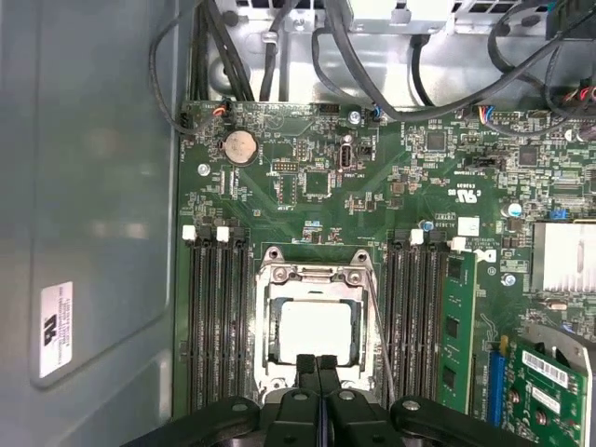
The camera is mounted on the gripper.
### From what you can see, is the round coin battery too wide to fit between fingers opened to 9 mm?
A: No
B: Yes
B

### In the wrist camera's frame, what's the left/right, up/down and forward/back translation from the green motherboard seen at [308, 185] to the round coin battery seen at [242, 145]?
A: 41 mm to the right, 24 mm down and 5 mm back
B: 41 mm to the right, 24 mm up and 5 mm back
C: 41 mm to the left, 24 mm down and 5 mm back
D: 41 mm to the left, 24 mm up and 5 mm back
D

